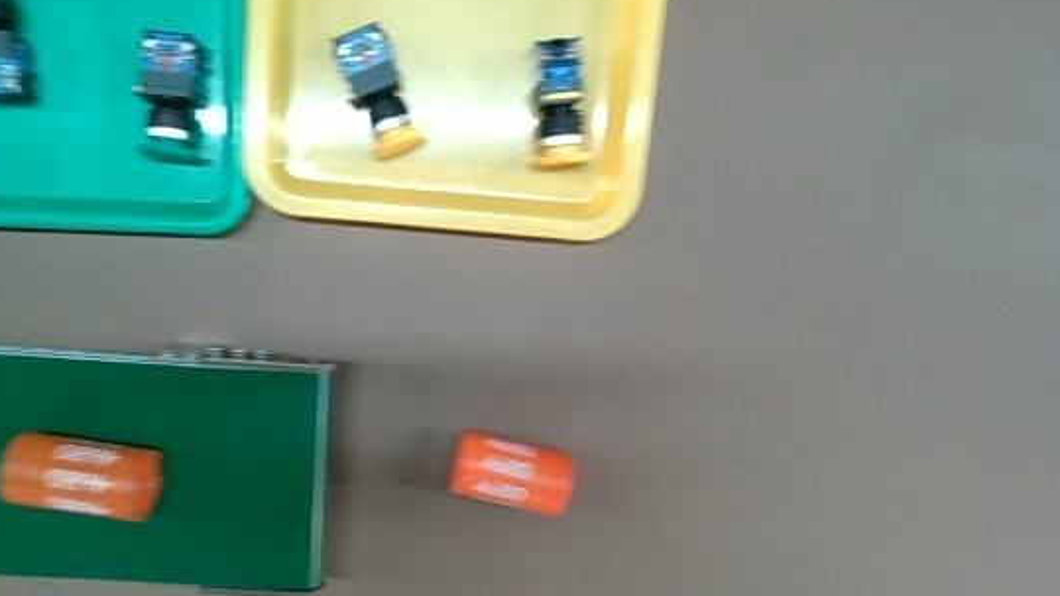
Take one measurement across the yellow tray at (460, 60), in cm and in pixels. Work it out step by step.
True span ≈ 26.6 cm
Endpoints: (248, 54), (657, 67)
Span in the image = √((657 - 248)² + (67 - 54)²) = 409 px
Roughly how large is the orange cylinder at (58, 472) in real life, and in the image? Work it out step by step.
True span ≈ 10.0 cm
Endpoints: (0, 464), (160, 488)
Span in the image = √((160 - 0)² + (488 - 464)²) = 162 px
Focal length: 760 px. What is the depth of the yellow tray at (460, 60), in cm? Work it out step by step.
Distance = focal length × true span / span in the image = 760 × 26.6 / 409 = 49.4 cm
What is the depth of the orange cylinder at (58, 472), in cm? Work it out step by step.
Distance = focal length × true span / span in the image = 760 × 10.0 / 162 = 46.9 cm
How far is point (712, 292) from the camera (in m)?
0.552
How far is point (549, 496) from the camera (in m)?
0.535
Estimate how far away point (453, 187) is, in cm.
53.3
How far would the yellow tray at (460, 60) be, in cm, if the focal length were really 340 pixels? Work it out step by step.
Distance = focal length × true span / span in the image = 340 × 26.6 / 409 = 22.1 cm
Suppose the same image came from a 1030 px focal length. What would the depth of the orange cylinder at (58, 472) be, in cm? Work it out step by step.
Distance = focal length × true span / span in the image = 1030 × 10.0 / 162 = 63.6 cm
